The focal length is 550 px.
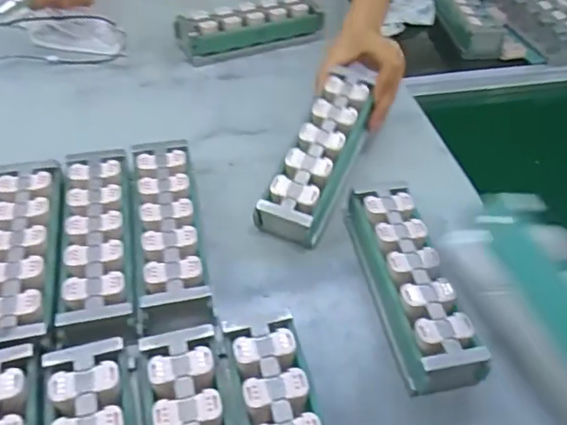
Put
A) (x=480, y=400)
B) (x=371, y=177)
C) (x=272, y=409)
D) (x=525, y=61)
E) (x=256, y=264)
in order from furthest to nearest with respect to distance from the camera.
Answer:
(x=525, y=61)
(x=371, y=177)
(x=256, y=264)
(x=480, y=400)
(x=272, y=409)

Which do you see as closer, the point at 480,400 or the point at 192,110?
the point at 480,400

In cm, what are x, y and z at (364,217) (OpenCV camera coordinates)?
(7.4, 0.5, 50.1)

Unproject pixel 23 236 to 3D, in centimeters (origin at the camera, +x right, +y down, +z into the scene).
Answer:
(-21.5, 2.0, 46.3)

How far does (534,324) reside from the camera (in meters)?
0.246

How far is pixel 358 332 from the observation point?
18.18 inches

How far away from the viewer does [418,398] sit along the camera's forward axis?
16.51 inches

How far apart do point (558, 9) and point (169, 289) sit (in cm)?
77.2

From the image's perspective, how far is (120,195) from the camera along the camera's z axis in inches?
19.69

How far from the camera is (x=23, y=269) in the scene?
438 millimetres

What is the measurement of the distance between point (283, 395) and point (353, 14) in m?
0.465

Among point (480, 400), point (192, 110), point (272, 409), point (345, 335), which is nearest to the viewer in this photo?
point (272, 409)

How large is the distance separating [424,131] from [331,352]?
1.036 ft

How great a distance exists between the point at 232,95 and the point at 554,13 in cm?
53.5

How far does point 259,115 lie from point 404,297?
0.326 metres

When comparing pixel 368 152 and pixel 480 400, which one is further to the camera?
pixel 368 152

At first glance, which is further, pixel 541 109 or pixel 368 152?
pixel 541 109

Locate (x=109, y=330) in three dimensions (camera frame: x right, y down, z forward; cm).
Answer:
(-13.3, 9.0, 42.4)

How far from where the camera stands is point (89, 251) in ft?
1.482

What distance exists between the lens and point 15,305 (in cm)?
41.6

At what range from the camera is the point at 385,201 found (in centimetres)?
50.4

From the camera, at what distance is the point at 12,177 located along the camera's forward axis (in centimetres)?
51.1

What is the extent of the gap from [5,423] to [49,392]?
0.097 feet
